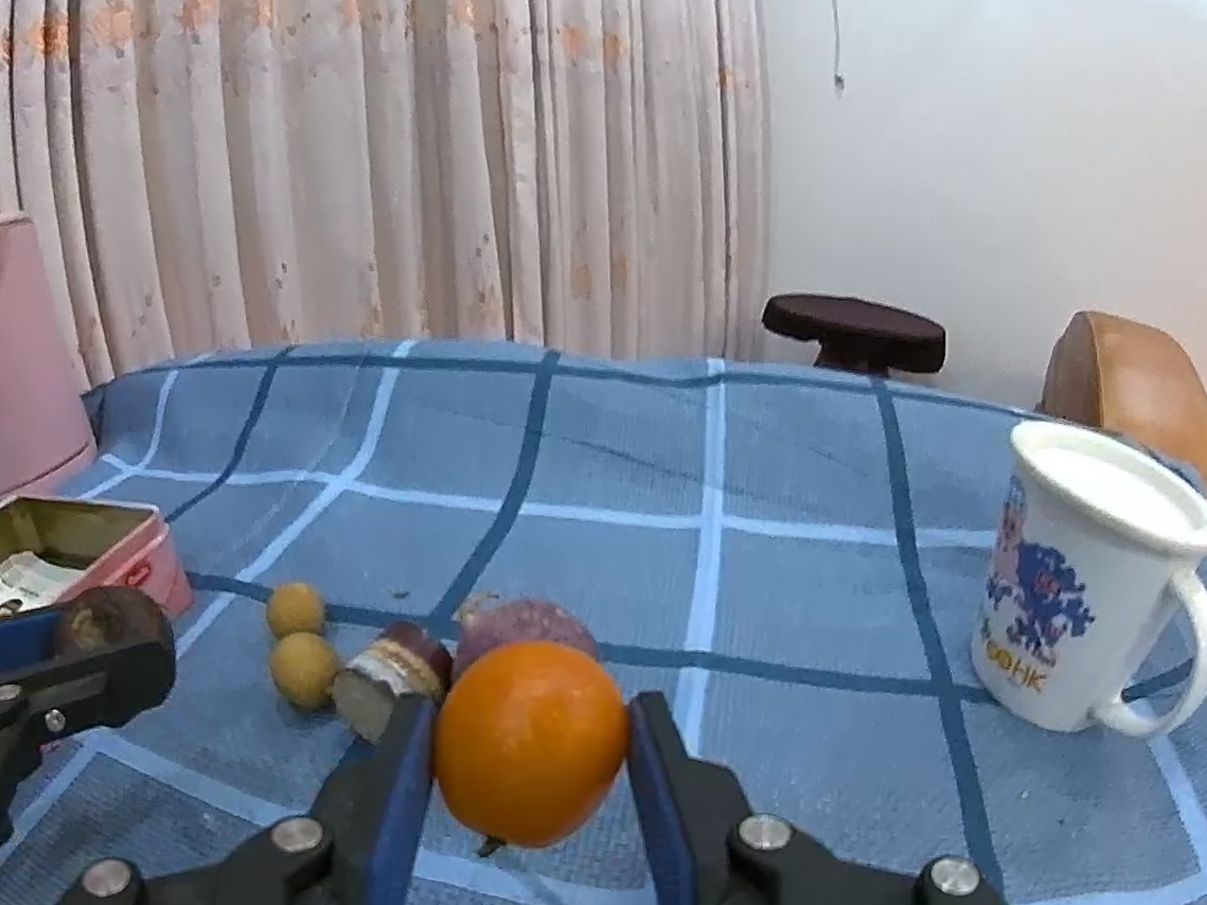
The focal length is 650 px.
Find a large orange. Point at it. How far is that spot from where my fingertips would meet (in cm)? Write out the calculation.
Where the fingertips would meet: at (530, 727), depth ≈ 12.9 cm
Large orange: at (530, 739), depth ≈ 10.5 cm
Forward = object depth - fingertip depth = 10.5 - 12.9 = -2.4 cm
Right of the fingertips ≈ 0.0 cm
Down from the fingertips ≈ -0.5 cm
Straight-line distance = √(forward² + right² + down²) = √((-2.4)² + 0.0² + (-0.5)²) = 2.5 cm
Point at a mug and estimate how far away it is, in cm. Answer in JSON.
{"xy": [1077, 628], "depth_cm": 16.1}
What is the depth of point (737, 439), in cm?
34.0
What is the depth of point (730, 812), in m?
0.081
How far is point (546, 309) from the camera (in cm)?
161.0
